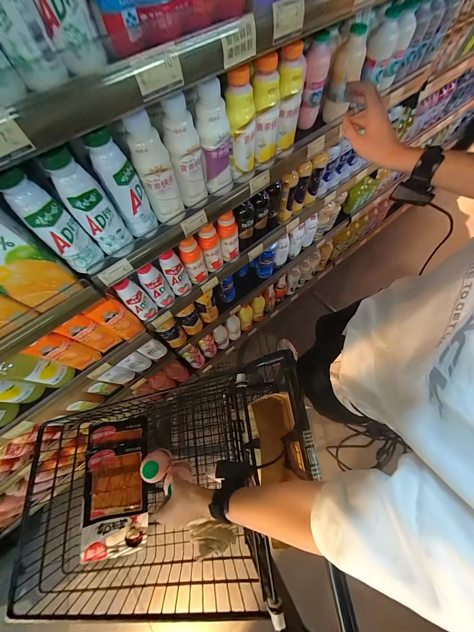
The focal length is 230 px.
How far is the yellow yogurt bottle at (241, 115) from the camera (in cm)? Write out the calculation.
Opposite edges: (236, 68), (247, 174)
True span ≈ 21.7 cm
Span in the image = sqrt((247 - 236)^2 + (174 - 68)^2) = 107 px
Distance from the camera = focal length * true span / span in the image = 230 * 21.7 / 107 = 46.6 cm
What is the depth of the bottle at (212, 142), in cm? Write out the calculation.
Opposite edges: (203, 81), (224, 190)
True span ≈ 22.0 cm
Span in the image = sqrt((224 - 203)^2 + (190 - 81)^2) = 111 px
Distance from the camera = focal length * true span / span in the image = 230 * 22.0 / 111 = 45.6 cm
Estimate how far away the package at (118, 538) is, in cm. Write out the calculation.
Opposite edges: (80, 546), (147, 531)
True span ≈ 18.6 cm
Span in the image = sqrt((147 - 80)^2 + (546 - 531)^2) = 69 px
Distance from the camera = focal length * true span / span in the image = 230 * 18.6 / 69 = 62.0 cm
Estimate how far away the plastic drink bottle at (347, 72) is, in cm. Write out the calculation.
Opposite edges: (356, 22), (331, 122)
True span ≈ 25.3 cm
Span in the image = sqrt((356 - 331)^2 + (122 - 22)^2) = 103 px
Distance from the camera = focal length * true span / span in the image = 230 * 25.3 / 103 = 56.5 cm
